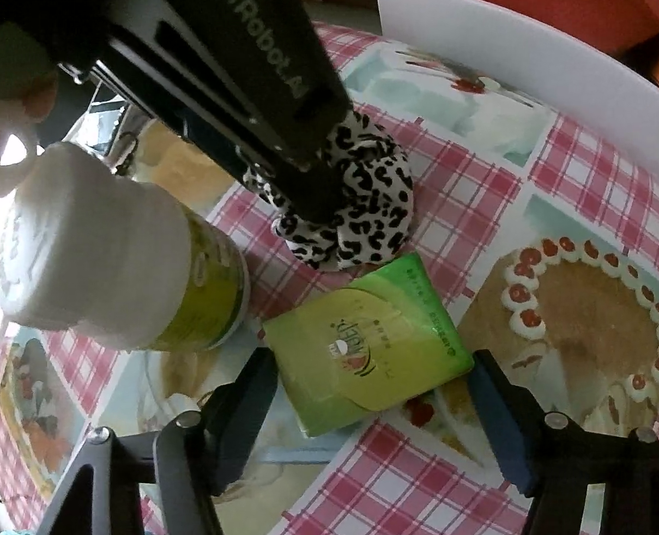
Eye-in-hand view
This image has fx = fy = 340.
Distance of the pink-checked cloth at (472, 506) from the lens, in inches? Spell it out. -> Four inches.
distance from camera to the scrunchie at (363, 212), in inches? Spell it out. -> Five inches.
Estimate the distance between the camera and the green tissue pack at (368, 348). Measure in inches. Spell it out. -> Four inches.
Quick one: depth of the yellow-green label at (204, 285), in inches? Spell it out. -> Four inches.
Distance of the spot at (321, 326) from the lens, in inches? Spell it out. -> Four inches.
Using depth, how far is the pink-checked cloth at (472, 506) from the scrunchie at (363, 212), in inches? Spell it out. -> Five inches.
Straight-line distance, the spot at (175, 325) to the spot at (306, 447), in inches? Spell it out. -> Three inches.
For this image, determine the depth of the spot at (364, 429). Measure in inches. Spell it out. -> Five inches.
